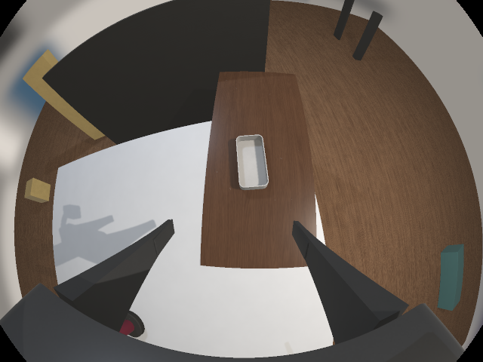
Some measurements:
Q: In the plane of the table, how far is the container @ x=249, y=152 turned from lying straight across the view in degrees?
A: Approx. 86°
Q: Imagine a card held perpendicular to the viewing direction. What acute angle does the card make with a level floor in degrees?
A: Approx. 17°
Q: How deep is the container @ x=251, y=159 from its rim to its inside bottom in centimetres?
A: Approx. 2.5 centimetres
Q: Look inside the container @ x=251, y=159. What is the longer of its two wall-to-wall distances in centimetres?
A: Approx. 13.6 centimetres
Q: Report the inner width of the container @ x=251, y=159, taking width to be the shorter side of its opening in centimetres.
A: Approx. 6.6 centimetres
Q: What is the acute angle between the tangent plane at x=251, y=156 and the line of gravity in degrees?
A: Approx. 90°
